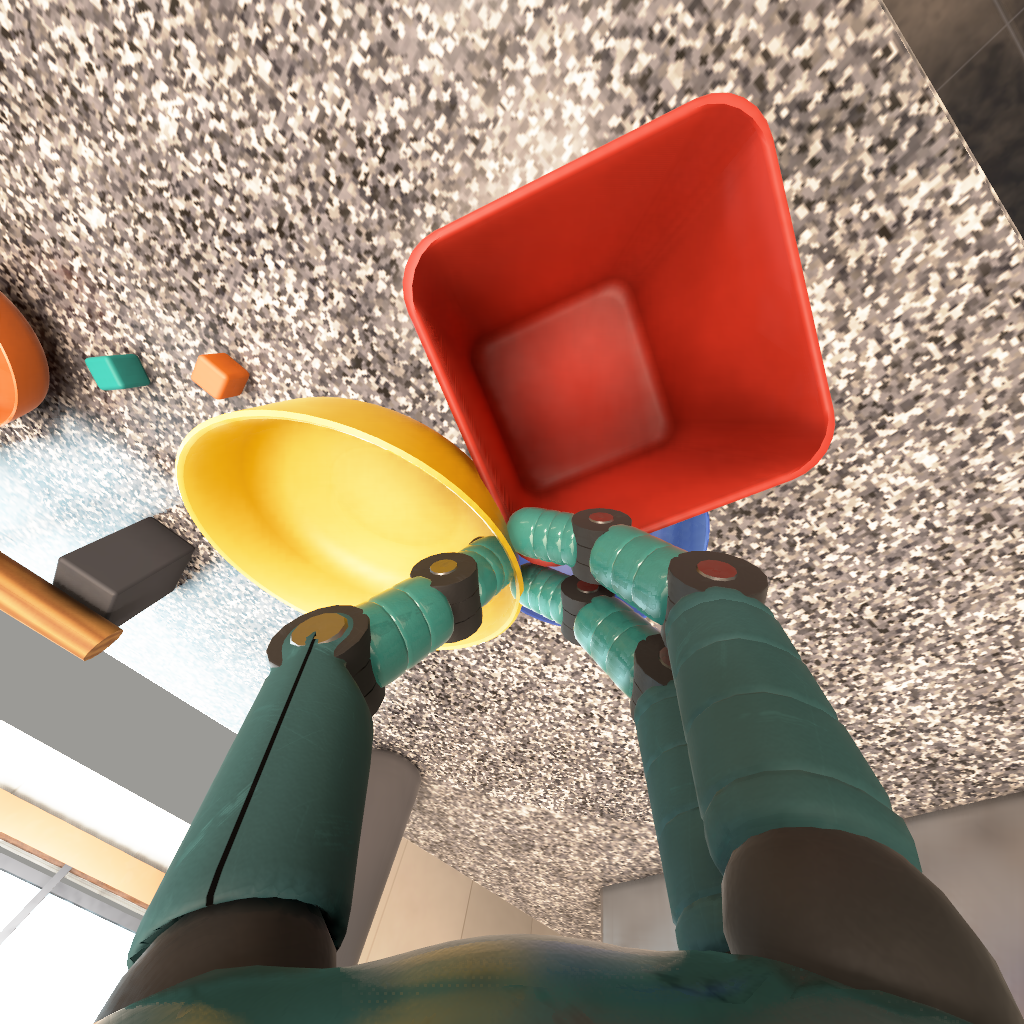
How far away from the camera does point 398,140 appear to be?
0.808ft

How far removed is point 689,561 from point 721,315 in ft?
0.343

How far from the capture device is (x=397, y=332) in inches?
11.83

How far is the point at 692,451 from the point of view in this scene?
0.579ft

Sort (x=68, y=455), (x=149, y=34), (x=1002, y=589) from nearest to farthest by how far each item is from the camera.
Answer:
(x=149, y=34) → (x=1002, y=589) → (x=68, y=455)

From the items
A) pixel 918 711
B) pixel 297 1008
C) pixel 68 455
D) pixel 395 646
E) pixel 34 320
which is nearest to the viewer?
pixel 297 1008

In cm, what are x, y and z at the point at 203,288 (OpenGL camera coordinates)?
(-25.4, 18.4, -31.1)

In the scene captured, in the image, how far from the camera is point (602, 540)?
0.095m

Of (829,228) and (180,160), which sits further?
(180,160)

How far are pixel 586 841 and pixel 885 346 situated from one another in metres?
0.735

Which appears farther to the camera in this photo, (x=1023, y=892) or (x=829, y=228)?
(x=1023, y=892)

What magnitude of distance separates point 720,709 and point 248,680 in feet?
2.276

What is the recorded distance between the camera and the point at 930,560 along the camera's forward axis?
310 millimetres

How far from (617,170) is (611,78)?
0.198m

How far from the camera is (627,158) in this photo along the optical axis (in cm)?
9.8

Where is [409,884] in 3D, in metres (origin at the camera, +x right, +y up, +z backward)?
(-0.334, -1.215, -1.231)

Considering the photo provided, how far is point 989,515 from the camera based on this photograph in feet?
0.943

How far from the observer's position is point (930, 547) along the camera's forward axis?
1.002ft

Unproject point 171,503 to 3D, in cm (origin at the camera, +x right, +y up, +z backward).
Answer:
(-38.3, 1.0, -42.4)

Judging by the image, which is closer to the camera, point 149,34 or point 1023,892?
point 149,34

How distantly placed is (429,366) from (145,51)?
0.260 m

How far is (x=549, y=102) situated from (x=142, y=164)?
29.9cm

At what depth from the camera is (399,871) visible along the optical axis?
4.050ft
